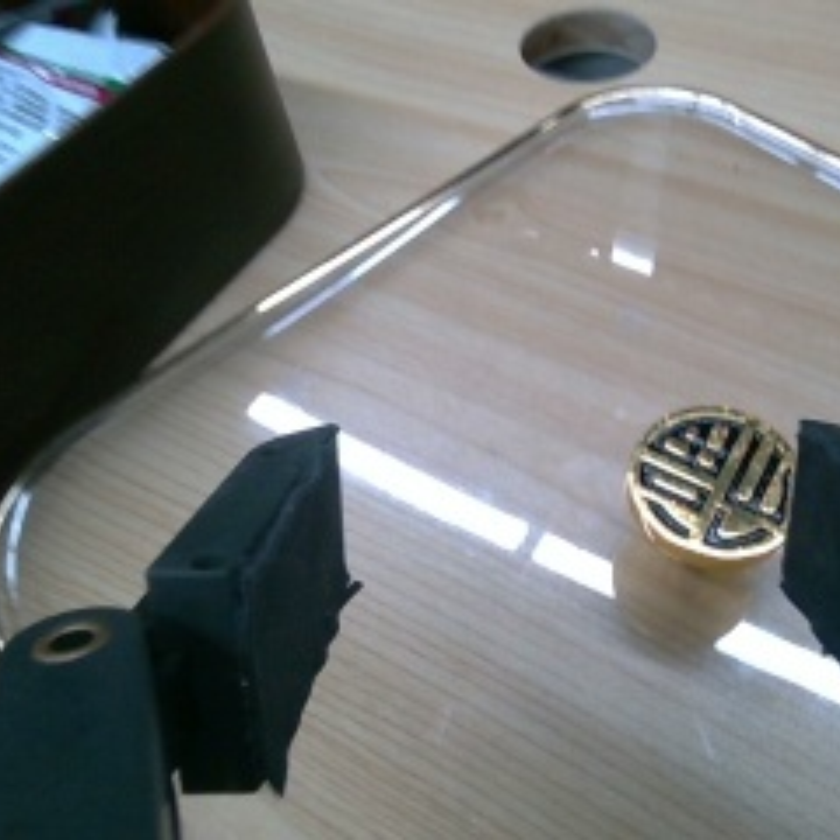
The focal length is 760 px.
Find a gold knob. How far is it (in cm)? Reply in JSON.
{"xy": [712, 460], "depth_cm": 14.8}
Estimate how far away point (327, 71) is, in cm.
28.4
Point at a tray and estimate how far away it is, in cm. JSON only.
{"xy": [666, 264], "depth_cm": 21.5}
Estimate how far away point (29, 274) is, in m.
0.167
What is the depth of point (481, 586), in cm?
16.5
